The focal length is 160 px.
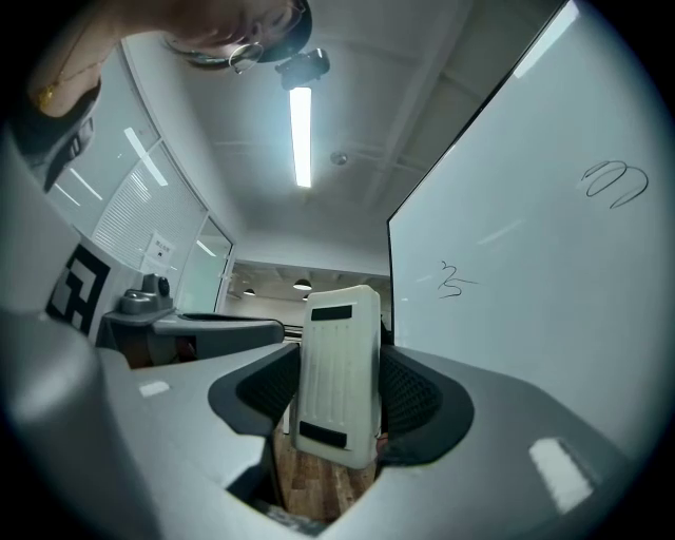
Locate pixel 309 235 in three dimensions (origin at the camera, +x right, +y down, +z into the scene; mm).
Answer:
(-530, -572, 2810)

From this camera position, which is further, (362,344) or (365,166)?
(365,166)

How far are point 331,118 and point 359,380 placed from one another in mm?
2069

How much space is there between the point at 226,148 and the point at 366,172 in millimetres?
1837

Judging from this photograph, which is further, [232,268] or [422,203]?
[232,268]

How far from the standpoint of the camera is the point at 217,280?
2.09 meters

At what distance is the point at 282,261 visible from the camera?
259.5 cm

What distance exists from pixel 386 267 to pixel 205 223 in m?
2.94

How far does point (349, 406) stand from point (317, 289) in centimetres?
487.1

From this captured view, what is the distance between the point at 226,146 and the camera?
1.44m

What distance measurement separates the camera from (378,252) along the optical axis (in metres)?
3.00

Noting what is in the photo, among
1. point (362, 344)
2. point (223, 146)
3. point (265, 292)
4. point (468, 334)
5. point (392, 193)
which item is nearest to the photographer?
point (362, 344)

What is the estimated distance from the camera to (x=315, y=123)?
54.08 inches

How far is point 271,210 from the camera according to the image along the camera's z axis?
2.42 meters

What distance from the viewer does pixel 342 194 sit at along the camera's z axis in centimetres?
220.1

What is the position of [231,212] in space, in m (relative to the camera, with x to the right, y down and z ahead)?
(-1.654, -0.847, 2.116)

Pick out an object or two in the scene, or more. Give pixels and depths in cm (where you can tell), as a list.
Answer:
- paper notice (161,250)
- eraser (338,370): 8.2 cm

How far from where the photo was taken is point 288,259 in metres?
2.62
